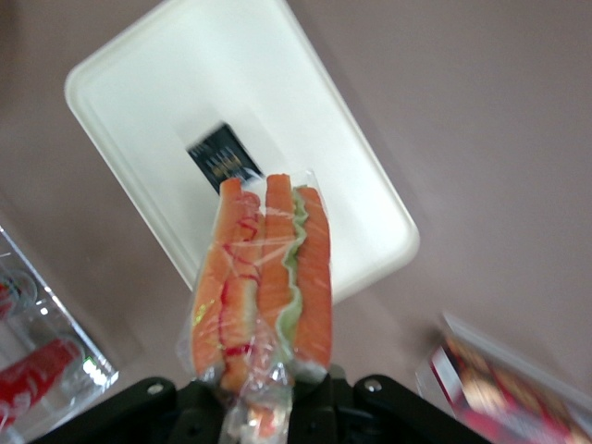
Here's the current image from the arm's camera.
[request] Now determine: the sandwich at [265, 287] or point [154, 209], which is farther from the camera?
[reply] Point [154, 209].
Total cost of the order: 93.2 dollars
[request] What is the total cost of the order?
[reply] The total cost of the order is 93.2 dollars.
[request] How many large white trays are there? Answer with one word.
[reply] One
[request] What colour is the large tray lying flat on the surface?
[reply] White
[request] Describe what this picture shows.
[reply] A black gripper holds hot dog-style food in clear plastic wrap above a white tray, with a clear bin holding a red item on the left and a blurry packaged item on the right.
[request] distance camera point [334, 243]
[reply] ~0.422 m.
